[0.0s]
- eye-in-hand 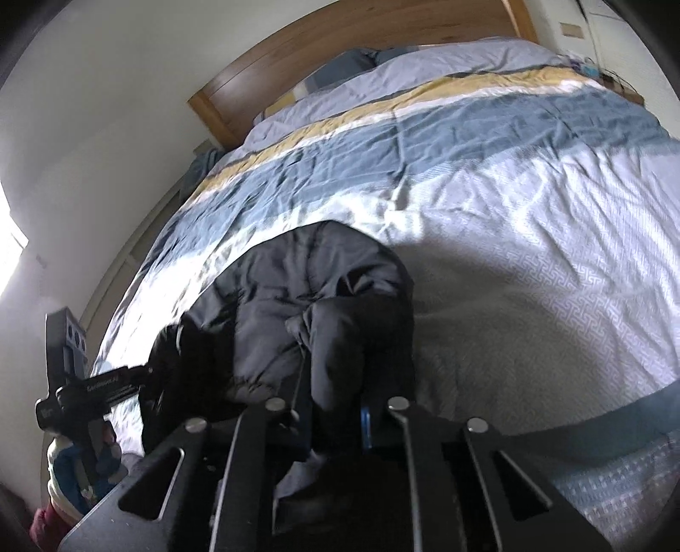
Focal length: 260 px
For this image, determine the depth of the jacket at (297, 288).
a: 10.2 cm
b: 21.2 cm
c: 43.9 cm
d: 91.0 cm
b
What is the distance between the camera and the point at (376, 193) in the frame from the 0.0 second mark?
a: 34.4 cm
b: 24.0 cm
a
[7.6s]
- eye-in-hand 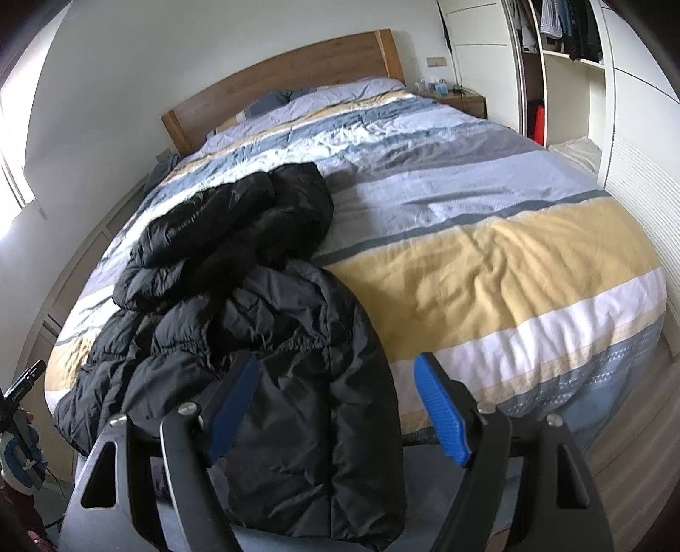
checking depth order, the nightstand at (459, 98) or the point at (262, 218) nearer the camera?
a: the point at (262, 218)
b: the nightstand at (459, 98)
a
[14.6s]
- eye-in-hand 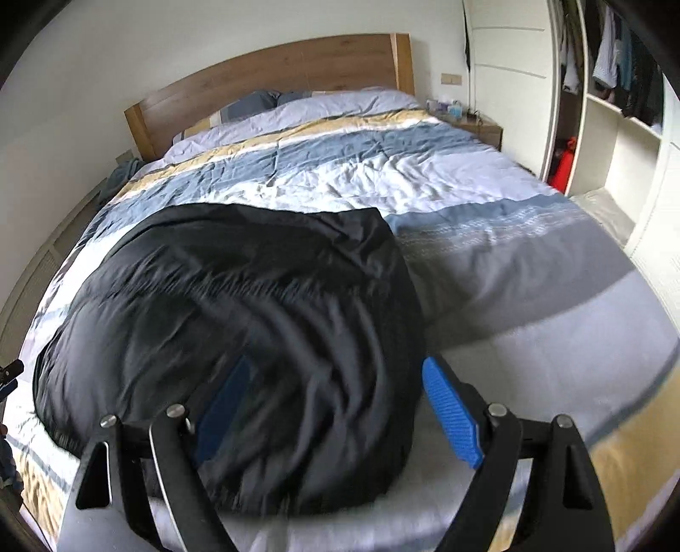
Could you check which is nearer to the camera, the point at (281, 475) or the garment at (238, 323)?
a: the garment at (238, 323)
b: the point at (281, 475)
b
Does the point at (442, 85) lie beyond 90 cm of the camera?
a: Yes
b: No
a
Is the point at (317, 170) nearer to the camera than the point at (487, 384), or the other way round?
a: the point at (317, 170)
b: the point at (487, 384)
b
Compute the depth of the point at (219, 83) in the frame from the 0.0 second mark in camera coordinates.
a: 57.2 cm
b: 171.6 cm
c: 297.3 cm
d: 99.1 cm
d
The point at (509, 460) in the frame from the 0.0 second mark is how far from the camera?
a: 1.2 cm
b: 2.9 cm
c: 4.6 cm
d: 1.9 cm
c
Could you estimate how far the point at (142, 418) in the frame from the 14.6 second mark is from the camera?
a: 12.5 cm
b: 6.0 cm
a
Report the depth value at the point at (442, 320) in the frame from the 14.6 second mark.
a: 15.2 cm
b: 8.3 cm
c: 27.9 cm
c
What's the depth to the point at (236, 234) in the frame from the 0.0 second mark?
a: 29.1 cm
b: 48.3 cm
b
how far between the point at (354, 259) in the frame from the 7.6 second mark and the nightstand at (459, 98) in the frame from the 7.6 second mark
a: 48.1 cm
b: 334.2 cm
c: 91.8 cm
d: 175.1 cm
d
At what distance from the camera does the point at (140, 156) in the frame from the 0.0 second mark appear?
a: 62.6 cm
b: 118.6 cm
b
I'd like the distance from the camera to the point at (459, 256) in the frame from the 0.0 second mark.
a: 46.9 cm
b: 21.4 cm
b
